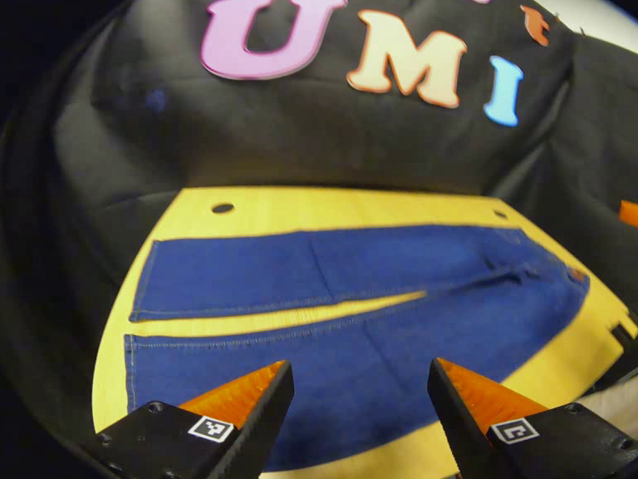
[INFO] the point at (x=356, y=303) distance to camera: 346 mm
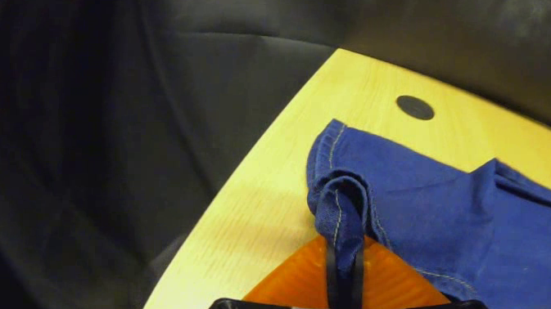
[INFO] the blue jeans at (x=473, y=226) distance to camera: 148 mm
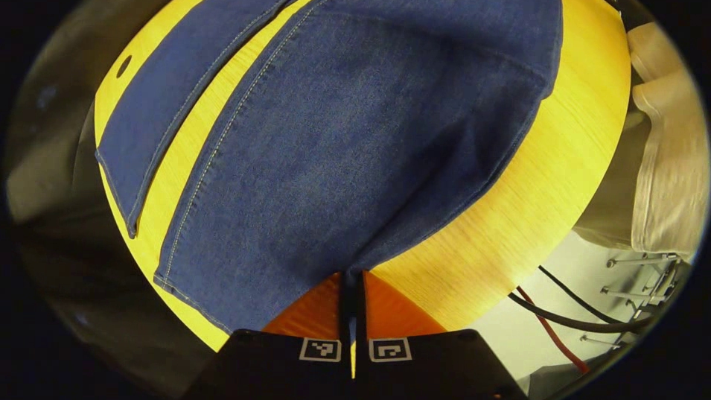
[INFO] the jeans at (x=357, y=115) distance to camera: 131 mm
